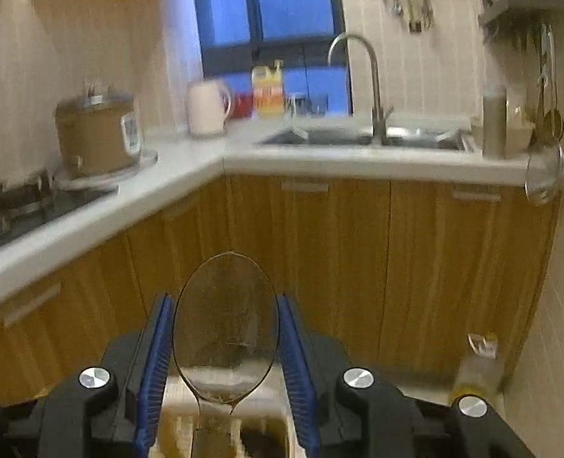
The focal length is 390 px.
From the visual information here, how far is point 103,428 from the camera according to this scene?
0.213 feet

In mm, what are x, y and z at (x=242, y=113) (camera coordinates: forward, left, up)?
(1760, 181, 542)

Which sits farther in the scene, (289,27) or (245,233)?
(289,27)

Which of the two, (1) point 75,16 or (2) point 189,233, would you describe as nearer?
(2) point 189,233

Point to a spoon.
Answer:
[223,338]

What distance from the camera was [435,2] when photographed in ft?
4.151

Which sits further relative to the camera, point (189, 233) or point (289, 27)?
point (289, 27)

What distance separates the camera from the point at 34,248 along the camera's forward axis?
23.30 inches

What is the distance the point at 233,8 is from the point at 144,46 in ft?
1.588

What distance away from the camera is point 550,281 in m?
0.931

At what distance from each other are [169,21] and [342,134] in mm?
896

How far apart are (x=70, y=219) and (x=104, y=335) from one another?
271 millimetres

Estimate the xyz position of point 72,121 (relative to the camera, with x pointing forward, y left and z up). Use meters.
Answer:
(0.995, 0.616, 0.321)

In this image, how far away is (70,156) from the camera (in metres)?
1.045

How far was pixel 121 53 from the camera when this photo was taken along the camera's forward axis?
1.468m

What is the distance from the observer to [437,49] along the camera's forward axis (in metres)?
1.350

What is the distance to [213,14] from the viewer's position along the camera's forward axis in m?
1.687

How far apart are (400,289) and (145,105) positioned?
130.1 centimetres
